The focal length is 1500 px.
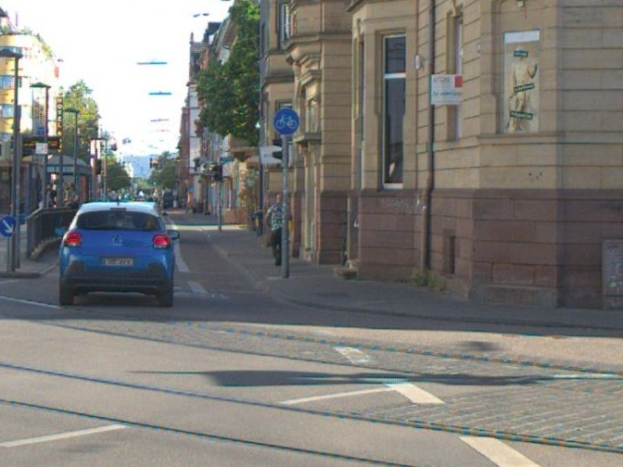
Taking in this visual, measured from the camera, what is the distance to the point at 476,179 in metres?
25.1

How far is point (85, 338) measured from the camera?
17.1 m

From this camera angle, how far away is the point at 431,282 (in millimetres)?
27432

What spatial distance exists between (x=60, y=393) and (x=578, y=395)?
4491 mm

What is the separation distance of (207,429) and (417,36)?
1924cm

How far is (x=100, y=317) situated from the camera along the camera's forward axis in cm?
1996

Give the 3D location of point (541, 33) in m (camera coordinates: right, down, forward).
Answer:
(3.51, -2.93, 23.48)

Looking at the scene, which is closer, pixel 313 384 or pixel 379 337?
pixel 313 384

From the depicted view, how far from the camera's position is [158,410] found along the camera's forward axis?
38.8 ft

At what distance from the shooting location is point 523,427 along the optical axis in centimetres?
1140

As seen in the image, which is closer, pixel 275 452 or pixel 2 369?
pixel 275 452

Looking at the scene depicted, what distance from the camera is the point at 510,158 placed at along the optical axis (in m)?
23.8

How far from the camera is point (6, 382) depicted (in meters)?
13.3

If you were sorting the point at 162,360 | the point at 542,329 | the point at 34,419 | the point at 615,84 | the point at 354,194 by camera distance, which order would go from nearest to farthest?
the point at 34,419
the point at 162,360
the point at 542,329
the point at 615,84
the point at 354,194

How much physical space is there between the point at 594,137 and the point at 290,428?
43.6 ft

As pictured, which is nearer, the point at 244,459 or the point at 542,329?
the point at 244,459

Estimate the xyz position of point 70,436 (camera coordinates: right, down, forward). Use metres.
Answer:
(-1.72, 1.39, 10.62)

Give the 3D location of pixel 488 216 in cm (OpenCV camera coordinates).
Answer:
(276, -26, 2409)

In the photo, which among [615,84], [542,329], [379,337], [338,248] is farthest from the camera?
[338,248]

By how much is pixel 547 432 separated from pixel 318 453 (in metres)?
1.89

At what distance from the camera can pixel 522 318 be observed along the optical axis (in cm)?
2132

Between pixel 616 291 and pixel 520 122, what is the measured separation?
2.89 metres

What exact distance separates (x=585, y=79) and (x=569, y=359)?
8.21 meters
